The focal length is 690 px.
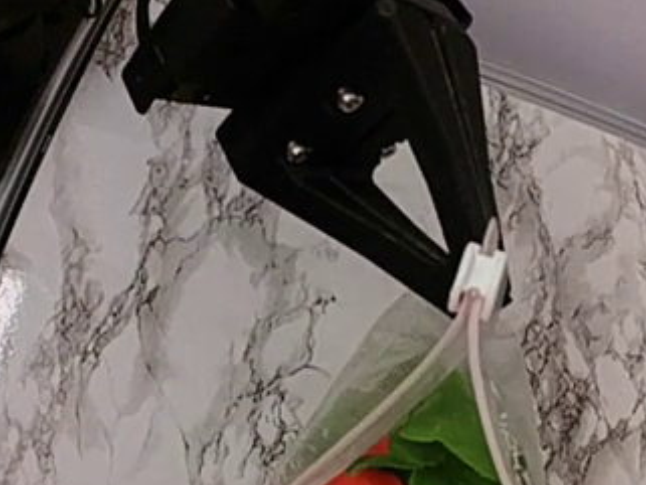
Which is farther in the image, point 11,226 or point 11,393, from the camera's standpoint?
point 11,226

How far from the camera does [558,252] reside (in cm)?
54.7

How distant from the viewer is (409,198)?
1.772ft

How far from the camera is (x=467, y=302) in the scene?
0.516ft

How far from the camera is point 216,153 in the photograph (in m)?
0.507

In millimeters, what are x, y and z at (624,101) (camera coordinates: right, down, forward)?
(327, -155, 696)

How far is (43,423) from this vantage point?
0.388 meters

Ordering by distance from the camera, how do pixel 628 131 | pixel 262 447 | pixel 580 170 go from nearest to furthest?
pixel 262 447
pixel 580 170
pixel 628 131

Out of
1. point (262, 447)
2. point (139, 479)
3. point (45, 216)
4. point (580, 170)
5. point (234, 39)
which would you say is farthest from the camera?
point (580, 170)

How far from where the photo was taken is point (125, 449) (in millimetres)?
394

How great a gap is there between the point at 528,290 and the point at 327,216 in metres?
0.375

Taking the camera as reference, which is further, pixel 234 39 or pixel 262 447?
pixel 262 447

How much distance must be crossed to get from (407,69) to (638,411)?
17.39 inches

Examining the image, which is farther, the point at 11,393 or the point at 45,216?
the point at 45,216

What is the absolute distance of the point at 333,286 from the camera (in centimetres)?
48.2

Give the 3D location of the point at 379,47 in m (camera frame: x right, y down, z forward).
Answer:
(0.013, -0.047, 0.164)

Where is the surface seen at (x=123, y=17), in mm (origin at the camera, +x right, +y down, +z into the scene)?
(-169, -186, 544)

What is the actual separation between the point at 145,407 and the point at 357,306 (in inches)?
6.32

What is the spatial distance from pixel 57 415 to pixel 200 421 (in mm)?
89

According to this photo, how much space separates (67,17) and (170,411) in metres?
0.322

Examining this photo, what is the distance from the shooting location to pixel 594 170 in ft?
1.986

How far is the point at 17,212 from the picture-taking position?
44.9 centimetres

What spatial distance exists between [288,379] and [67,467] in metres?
0.152
